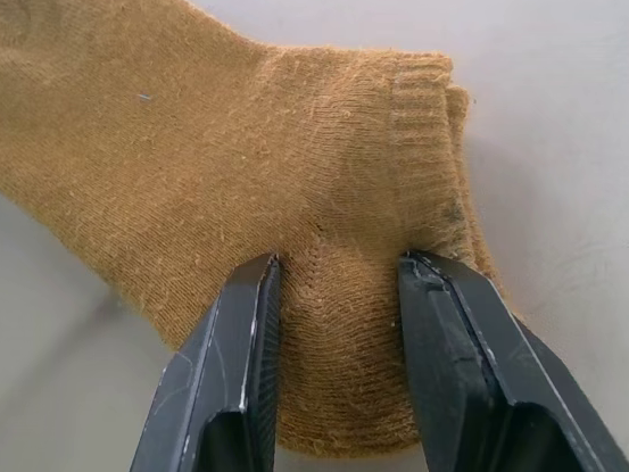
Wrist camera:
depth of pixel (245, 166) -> About 105 millimeters.
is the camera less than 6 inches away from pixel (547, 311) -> Yes.
